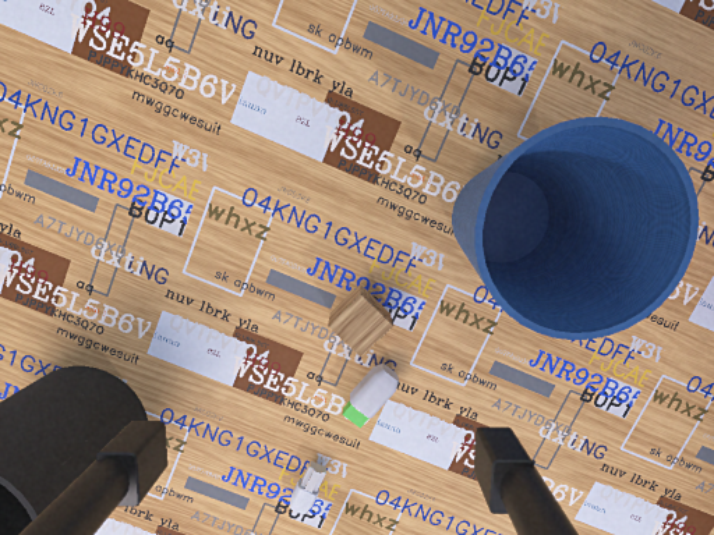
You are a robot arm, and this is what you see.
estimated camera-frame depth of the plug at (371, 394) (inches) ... 10.4
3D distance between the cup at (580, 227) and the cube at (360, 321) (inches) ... 5.0
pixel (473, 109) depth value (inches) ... 10.0
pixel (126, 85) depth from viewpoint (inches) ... 9.9
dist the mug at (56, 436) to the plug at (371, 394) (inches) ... 6.5
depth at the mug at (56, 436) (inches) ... 8.6
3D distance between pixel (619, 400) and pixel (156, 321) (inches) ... 11.8
